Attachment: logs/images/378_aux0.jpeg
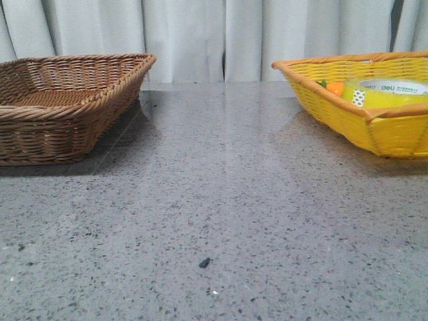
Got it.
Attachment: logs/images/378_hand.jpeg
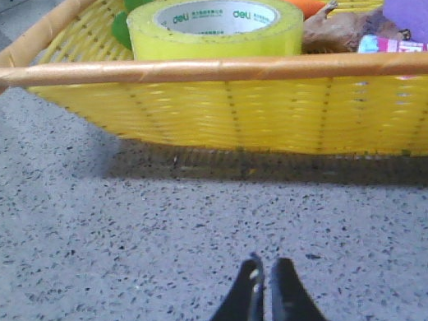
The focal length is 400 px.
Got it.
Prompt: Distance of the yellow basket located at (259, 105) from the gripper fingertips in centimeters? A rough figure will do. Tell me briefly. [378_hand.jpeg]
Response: The yellow basket located at (259, 105) is 9 cm away.

